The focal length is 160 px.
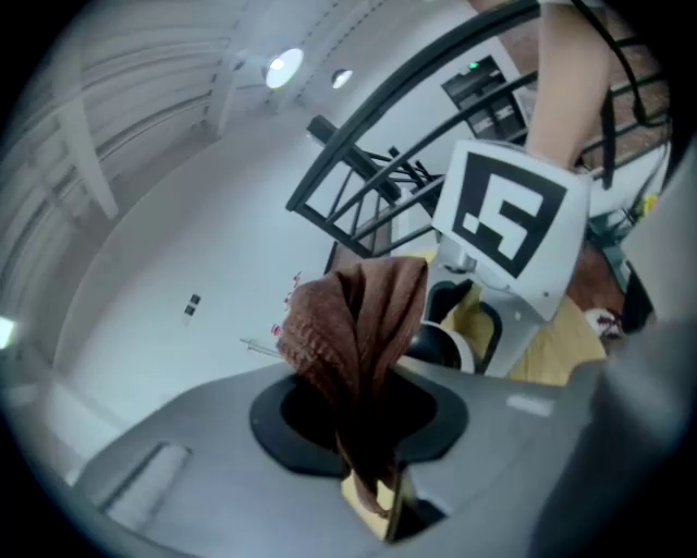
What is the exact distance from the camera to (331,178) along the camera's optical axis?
2406mm

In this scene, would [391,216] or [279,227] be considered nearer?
[391,216]

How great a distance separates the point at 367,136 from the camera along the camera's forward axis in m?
2.28

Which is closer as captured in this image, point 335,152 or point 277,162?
point 335,152

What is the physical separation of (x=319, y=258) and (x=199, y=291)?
1377 millimetres

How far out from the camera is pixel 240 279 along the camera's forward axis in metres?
1.45

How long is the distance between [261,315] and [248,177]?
1.69 meters

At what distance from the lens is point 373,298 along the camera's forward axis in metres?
0.10

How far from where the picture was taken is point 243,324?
53.91 inches

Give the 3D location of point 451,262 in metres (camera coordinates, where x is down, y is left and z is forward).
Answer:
(-0.009, -0.069, 0.101)

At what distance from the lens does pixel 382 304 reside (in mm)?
99

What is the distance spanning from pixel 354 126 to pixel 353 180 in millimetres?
2143

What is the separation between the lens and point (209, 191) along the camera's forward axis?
136.0cm

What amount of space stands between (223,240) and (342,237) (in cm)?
138.4

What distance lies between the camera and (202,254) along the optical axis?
1.25 m

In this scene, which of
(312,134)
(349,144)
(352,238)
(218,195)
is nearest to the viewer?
(349,144)

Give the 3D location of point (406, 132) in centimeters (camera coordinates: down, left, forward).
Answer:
(-224.5, -88.7, 203.6)

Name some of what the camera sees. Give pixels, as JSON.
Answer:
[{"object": "bunched brown woven cloth", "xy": [350, 326]}]
